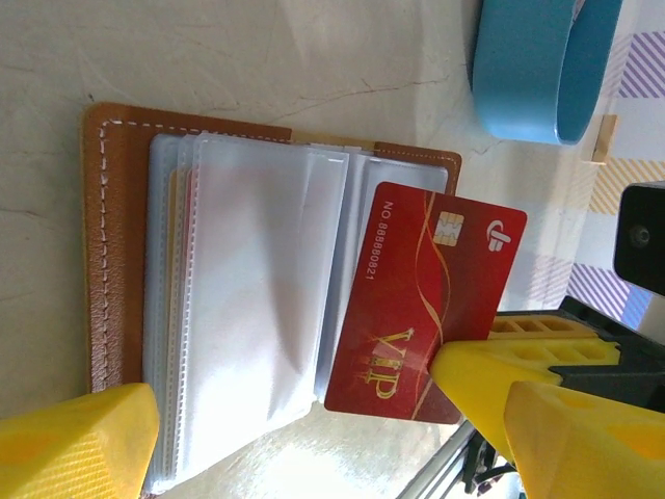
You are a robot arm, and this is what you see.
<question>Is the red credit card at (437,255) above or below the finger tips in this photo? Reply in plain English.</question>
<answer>In the photo, the red credit card at (437,255) is above the finger tips.</answer>
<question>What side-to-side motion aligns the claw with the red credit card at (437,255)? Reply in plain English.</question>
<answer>The TCP must translate sideways to align with the red credit card, by 3.6 cm to the right.</answer>
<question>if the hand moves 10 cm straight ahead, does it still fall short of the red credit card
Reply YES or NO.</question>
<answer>NO</answer>
